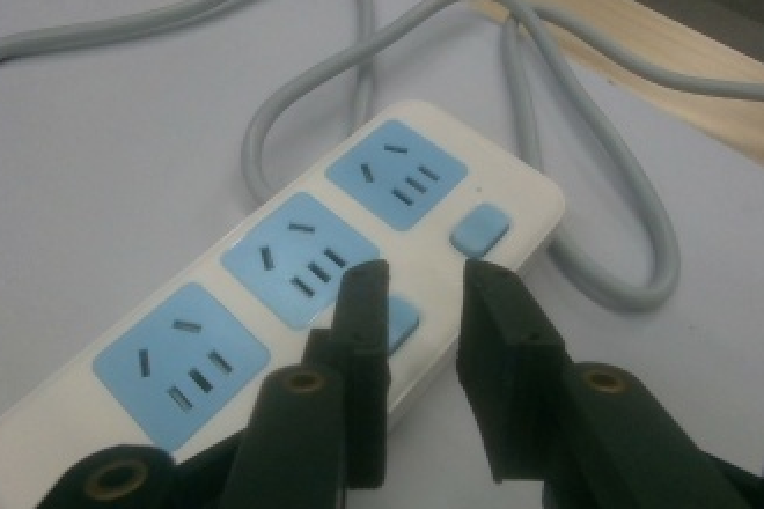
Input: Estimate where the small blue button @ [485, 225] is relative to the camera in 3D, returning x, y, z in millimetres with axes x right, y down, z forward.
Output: 31, -13, 150
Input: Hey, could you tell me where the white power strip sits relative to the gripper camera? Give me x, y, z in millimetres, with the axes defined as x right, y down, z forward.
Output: 11, -22, 155
